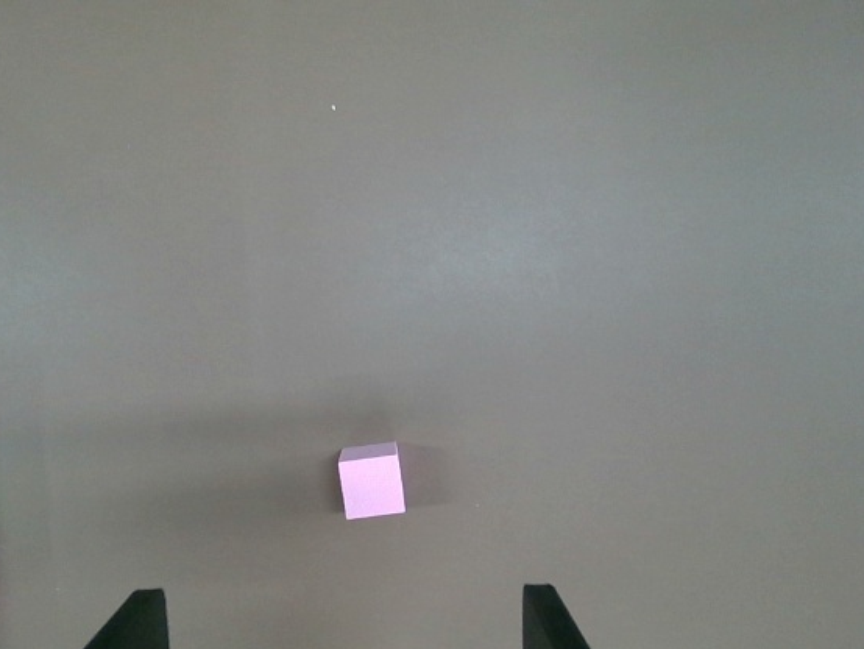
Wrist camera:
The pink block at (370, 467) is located 44 cm from the end effector's fingertips.
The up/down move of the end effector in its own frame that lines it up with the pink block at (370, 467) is 8 cm down.
